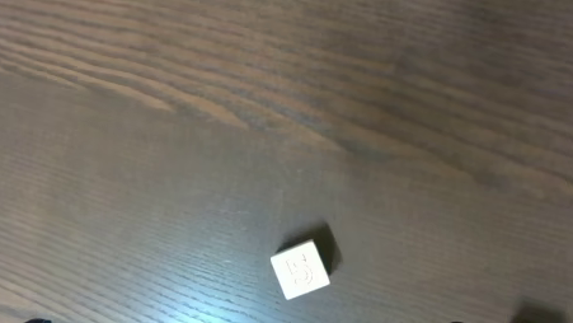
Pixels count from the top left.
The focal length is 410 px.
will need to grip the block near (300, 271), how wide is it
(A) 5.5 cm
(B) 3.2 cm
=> B
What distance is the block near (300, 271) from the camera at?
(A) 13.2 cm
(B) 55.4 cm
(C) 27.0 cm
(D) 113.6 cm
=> C
